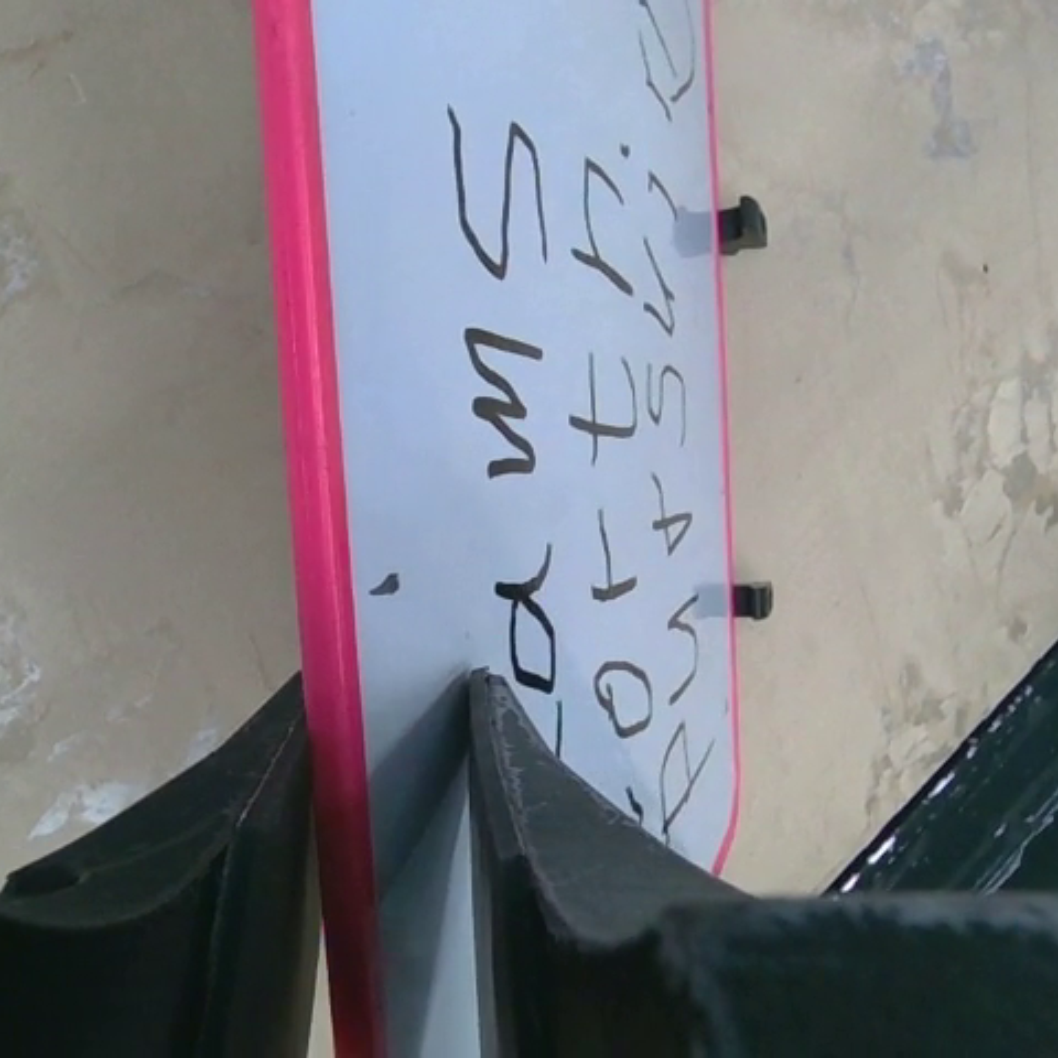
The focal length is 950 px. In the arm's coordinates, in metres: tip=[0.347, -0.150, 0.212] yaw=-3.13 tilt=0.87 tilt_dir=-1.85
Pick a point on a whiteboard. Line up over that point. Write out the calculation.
Whiteboard: pixel (523, 446)
Going straight down, the gripper lands at: (400, 692)
Offset right in the picture ≈ 0.024 m
Offset up in the picture ≈ 0.040 m
Picture right, in the arm's axes = (cos(yaw), sin(yaw)) = (cos(-3.13), sin(-3.13)) = (-1.000, -0.012)
Picture up, in the arm's axes = (-sin(yaw), cos(yaw)) = (0.012, -1.000)
Move = offset right × picture right + offset up × picture up = 0.024 × (-1.000, -0.012) + 0.040 × (0.012, -1.000) = (-0.024, -0.040) m
Target = tip + move = (0.347, -0.150) + (-0.024, -0.040) = (0.323, -0.190) m
Length of the move = √((-0.024)² + (-0.040)²) = 0.047 m
Lined up before moving (within 0.02 m)? 0.047 ≥ 0.02, so no
